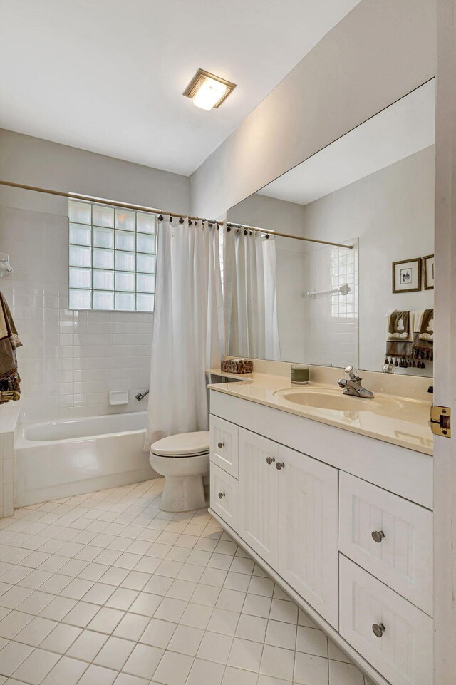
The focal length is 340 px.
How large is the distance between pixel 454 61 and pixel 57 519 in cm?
247

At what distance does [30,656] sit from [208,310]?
1938 millimetres

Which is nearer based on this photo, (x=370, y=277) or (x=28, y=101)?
(x=370, y=277)

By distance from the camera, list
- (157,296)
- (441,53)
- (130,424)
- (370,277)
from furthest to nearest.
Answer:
(130,424) > (157,296) > (370,277) > (441,53)

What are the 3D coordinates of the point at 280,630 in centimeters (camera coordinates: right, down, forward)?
(19, 103, 122)

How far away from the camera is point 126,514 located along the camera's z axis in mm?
2016

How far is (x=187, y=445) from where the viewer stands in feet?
6.80

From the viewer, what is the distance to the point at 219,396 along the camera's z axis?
5.80 ft

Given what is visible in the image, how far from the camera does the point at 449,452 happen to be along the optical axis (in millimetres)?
627

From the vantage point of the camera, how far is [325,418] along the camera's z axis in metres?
1.08

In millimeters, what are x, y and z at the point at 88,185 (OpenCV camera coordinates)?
(-1149, -1293, 2812)

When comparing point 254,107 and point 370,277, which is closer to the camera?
point 370,277

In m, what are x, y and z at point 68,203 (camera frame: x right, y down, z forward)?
(-1.31, -1.14, 2.79)

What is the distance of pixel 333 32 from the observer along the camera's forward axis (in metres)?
1.64

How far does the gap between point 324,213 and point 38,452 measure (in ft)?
7.17

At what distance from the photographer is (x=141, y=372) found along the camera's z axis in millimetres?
3107

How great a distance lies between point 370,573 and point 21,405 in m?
2.58

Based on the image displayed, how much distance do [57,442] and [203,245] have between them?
65.1 inches

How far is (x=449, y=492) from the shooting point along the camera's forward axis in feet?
2.06

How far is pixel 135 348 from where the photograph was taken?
10.1 ft

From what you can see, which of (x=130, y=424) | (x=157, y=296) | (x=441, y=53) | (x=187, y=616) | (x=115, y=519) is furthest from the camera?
(x=130, y=424)

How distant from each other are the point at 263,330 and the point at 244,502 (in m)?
1.06
